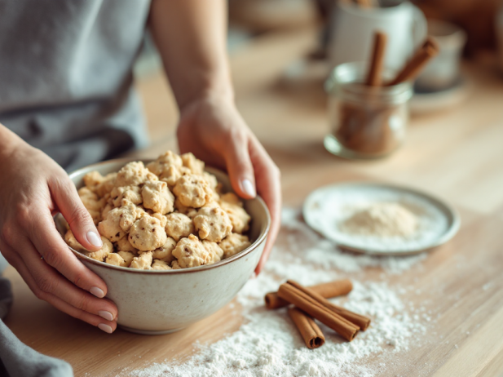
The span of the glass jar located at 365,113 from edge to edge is 0.095 m.
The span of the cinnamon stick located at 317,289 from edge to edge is 0.013 m.
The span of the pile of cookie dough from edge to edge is 0.119 m.
